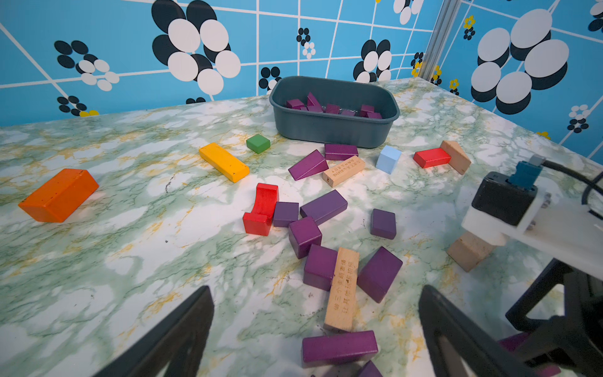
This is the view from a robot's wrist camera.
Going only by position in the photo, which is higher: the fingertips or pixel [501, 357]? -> the fingertips
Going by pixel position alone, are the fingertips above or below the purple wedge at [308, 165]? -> below
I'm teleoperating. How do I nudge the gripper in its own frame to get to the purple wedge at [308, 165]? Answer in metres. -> left: 0.005 metres, down: 0.052 metres and forward: 0.253 metres
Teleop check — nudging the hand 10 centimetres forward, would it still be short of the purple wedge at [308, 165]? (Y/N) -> Y
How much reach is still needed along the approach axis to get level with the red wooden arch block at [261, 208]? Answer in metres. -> about 0.167 metres
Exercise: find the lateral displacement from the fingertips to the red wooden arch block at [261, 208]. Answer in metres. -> left: 0.066 metres
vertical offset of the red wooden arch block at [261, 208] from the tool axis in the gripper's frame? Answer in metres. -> down: 0.072 metres
